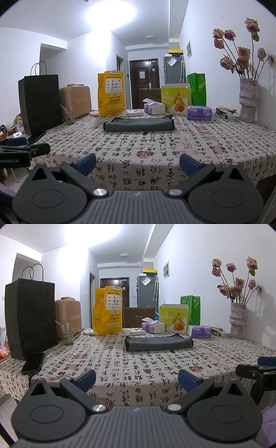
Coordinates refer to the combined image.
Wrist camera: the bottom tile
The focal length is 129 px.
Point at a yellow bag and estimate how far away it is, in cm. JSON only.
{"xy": [107, 312], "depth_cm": 75.0}
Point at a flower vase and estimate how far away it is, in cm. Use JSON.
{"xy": [237, 320], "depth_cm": 65.0}
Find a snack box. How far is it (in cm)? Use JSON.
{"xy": [173, 320], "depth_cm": 84.0}
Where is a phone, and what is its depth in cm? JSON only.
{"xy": [33, 363], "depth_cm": 32.1}
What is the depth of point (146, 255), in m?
3.335
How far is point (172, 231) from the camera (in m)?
1.715
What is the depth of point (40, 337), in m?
0.446
